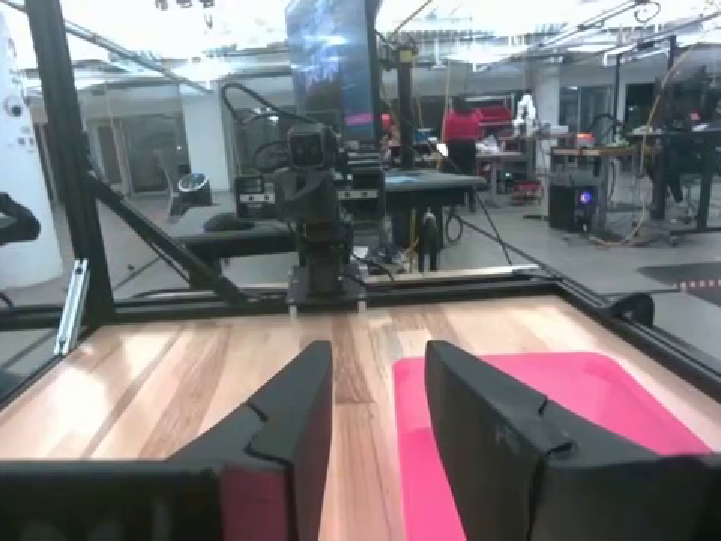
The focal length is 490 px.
- How far is the point at (592, 108) from me, looking through this camera?
- approx. 520 centimetres
- The point at (11, 343) and the point at (588, 98): which one is nearer to the camera?
- the point at (11, 343)
- Out of the point at (316, 110) and the point at (505, 468), which is closer in?
- the point at (505, 468)
- How far back from the lens is the point at (54, 80)?
- approx. 64 centimetres
